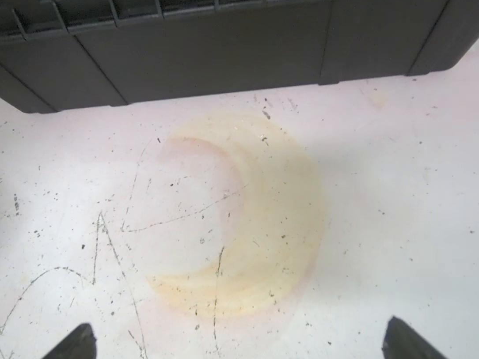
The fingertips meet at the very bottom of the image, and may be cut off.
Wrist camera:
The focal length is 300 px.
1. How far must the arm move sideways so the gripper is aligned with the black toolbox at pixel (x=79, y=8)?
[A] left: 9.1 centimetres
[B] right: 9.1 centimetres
[A] left: 9.1 centimetres
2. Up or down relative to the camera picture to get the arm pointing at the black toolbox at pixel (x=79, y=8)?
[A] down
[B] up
[B] up
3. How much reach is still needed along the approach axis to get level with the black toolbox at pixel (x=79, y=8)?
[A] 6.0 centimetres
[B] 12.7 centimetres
[B] 12.7 centimetres
